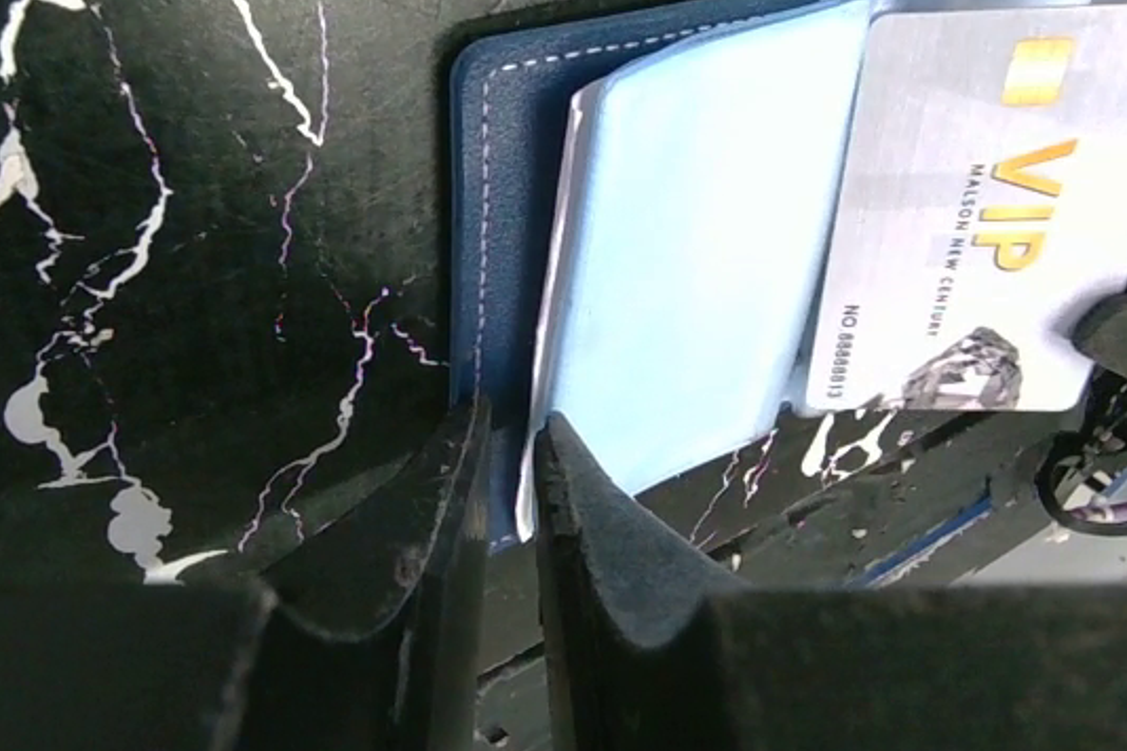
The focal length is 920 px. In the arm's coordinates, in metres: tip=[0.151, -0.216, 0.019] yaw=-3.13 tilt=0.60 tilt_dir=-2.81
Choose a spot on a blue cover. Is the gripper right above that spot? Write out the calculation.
Blue cover: at (520, 70)
Where the gripper would land: (496, 404)
Offset right in the image ≈ 0.005 m
Offset up in the image ≈ 0.058 m
Image right, in the arm's axes = (cos(yaw), sin(yaw)) = (cos(-3.13), sin(-3.13)) = (-1.000, -0.012)
Image up, in the arm's axes = (-sin(yaw), cos(yaw)) = (0.012, -1.000)
Move = offset right × image right + offset up × image up = 0.005 × (-1.000, -0.012) + 0.058 × (0.012, -1.000) = (-0.004, -0.058) m
Goal = tip + move = (0.151, -0.216) + (-0.004, -0.058) = (0.147, -0.274) m
Length of the move = √((-0.004)² + (-0.058)²) = 0.058 m
Lined up (within 0.02 m)? 0.058 ≥ 0.02, so no
